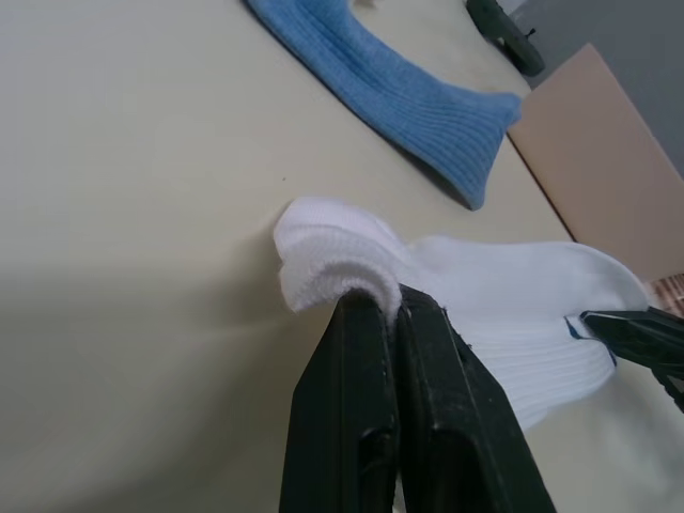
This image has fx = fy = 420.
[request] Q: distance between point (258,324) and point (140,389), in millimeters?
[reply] Looks like 29 mm.
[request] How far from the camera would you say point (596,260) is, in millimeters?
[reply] Point (596,260) sits about 219 mm away.
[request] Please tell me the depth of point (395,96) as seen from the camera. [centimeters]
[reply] About 21.1 cm.
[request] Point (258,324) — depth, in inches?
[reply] Roughly 3.9 in.
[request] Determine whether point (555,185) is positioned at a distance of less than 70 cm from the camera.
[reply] yep
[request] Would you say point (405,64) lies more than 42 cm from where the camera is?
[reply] nope
